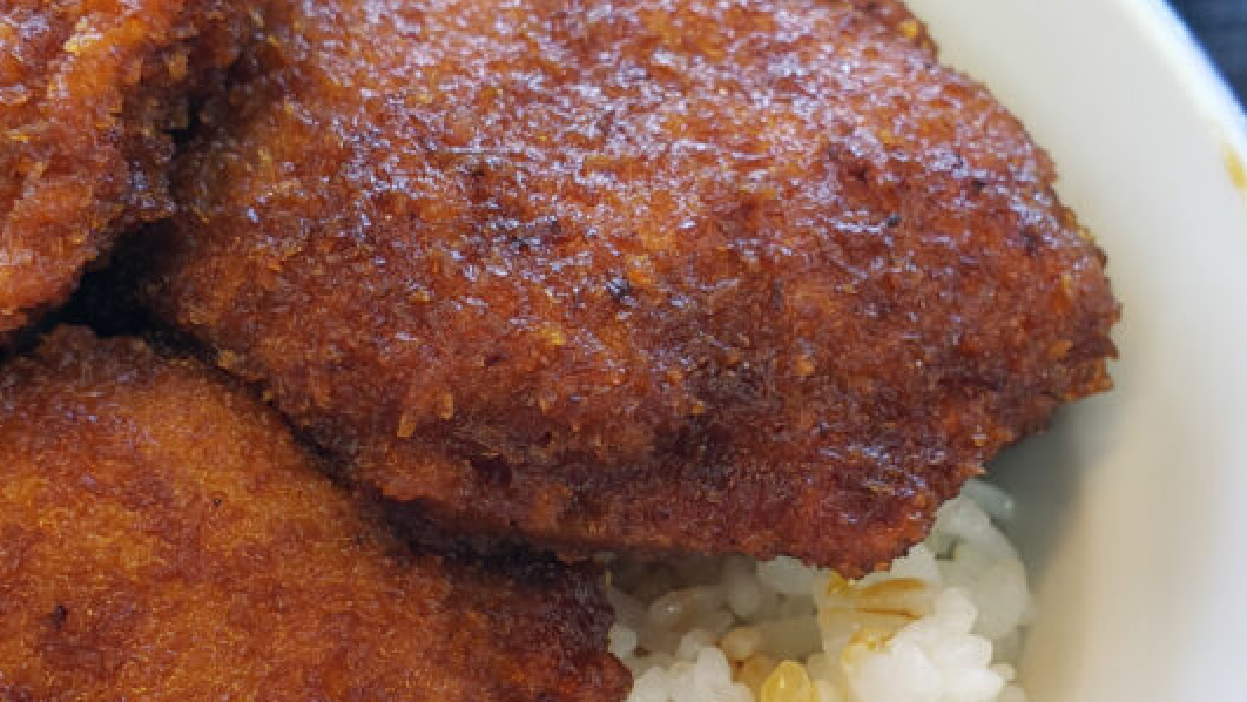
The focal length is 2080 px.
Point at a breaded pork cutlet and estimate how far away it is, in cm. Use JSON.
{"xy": [632, 243], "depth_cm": 16.8}
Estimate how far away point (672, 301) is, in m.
0.167
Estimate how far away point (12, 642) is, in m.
0.162
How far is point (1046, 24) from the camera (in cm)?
20.4
